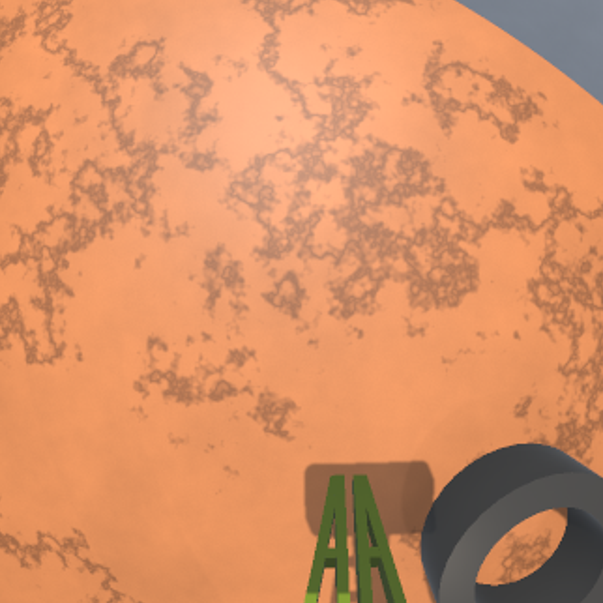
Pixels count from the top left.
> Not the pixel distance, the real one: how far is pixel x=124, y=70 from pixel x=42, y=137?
6.3 centimeters
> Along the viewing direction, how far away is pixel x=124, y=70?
23.8 centimeters
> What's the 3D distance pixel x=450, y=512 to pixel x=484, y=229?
14.6 centimeters
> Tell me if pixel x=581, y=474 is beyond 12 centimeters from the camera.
Yes
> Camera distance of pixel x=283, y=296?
23.7 centimeters
